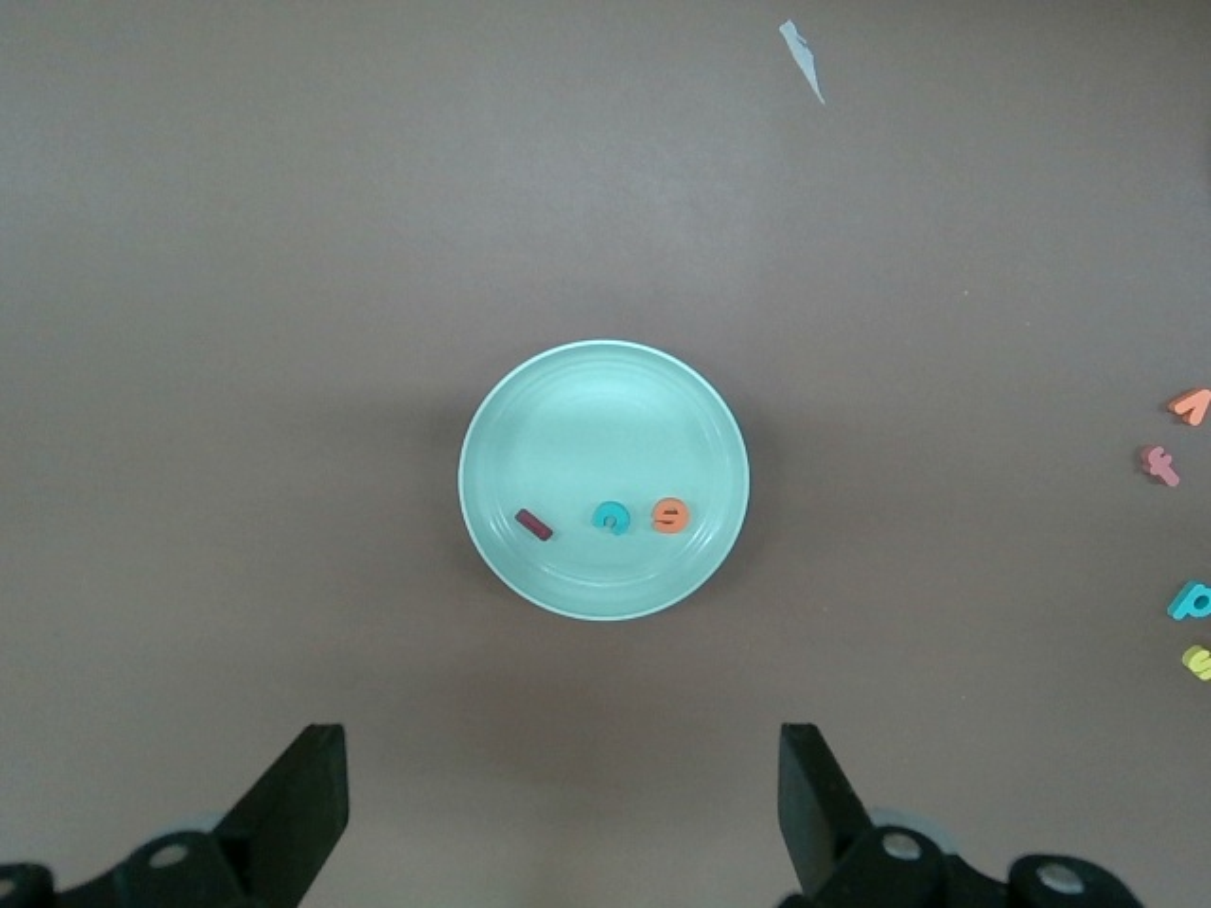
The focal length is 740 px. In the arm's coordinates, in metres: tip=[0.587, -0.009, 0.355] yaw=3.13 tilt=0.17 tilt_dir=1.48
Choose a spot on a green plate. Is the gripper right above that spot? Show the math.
Green plate: pixel (598, 420)
Spot straight below the gripper: (602, 420)
Offset right in the picture ~ -0.003 m
Offset up in the picture ~ -0.001 m
Picture right, in the arm's axes = (cos(yaw), sin(yaw)) = (cos(3.13), sin(3.13)) = (-1.000, 0.012)
Picture up, in the arm's axes = (-sin(yaw), cos(yaw)) = (-0.012, -1.000)
Move = offset right * picture right + offset up * picture up = -0.003 * (-1.000, 0.012) + (-0.001) * (-0.012, -1.000) = (0.003, 0.001) m
Target = tip + move = (0.587, -0.009) + (0.003, 0.001) = (0.590, -0.008) m
Distance to move = sqrt(0.003**2 + 0.001**2) = 0.003 m
Lined up (within 0.02 m)? 0.003 < 0.02, so yes
